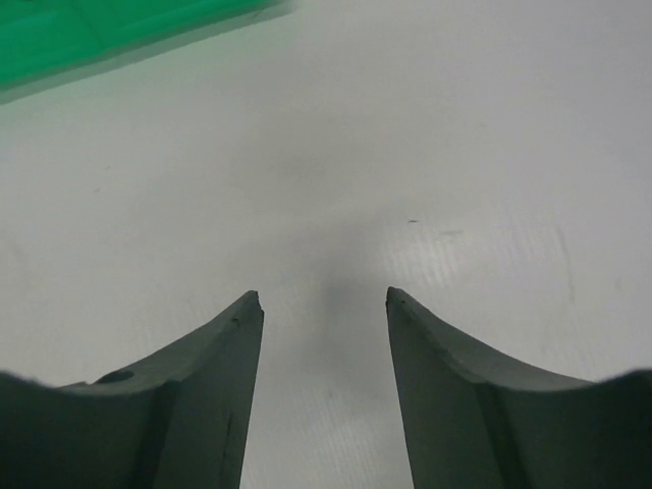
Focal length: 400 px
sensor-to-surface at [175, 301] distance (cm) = 26.0
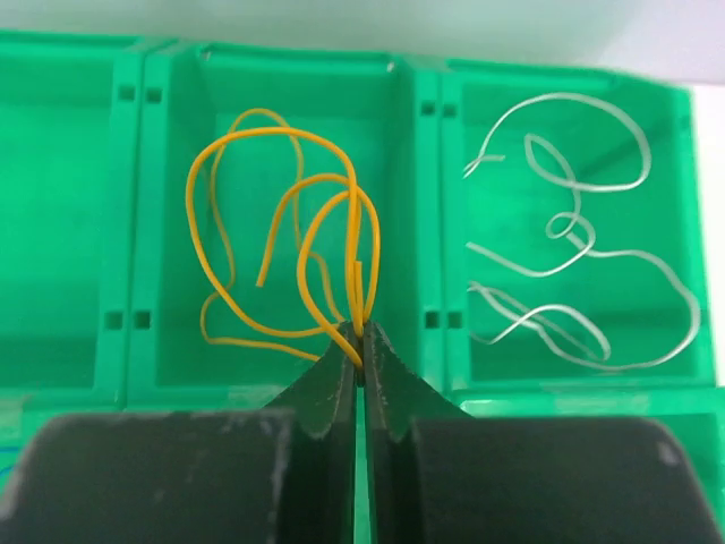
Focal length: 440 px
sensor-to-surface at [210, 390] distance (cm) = 16.3
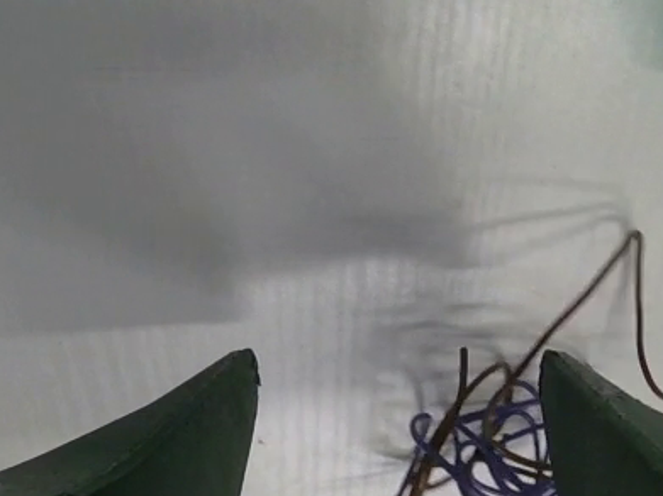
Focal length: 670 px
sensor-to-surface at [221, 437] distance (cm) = 12.3
